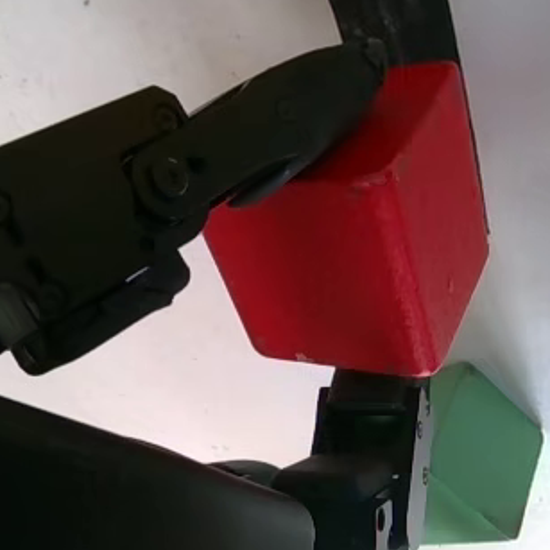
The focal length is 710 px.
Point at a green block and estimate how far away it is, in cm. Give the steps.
Position in the image: (482, 454)
Edge pixels: (481, 542), (487, 379)
Size in pixels = √((487 - 481)² + (542 - 379)²) = 163 px
True size ≈ 5.8 cm
Distance = focal length · true size / size in pixels = 710 · 5.8 / 163 = 25.3 cm
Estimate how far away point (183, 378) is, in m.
0.352
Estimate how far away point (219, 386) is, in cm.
34.2
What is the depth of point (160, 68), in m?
0.213
